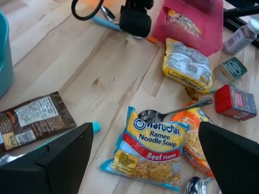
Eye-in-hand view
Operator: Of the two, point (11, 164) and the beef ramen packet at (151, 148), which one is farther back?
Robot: The beef ramen packet at (151, 148) is further.
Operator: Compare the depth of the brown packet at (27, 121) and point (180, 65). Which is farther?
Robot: It would be point (180, 65).
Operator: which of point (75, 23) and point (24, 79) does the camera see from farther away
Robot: point (75, 23)
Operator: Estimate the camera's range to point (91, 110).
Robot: It's about 33.4cm away.
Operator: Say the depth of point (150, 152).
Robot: It's roughly 27.8cm from the lens.
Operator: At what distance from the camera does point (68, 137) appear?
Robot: Close to 8.2cm.
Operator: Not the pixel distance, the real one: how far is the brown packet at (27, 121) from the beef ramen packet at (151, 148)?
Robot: I get 20.1cm.
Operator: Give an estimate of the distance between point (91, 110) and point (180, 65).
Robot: approx 23.1cm
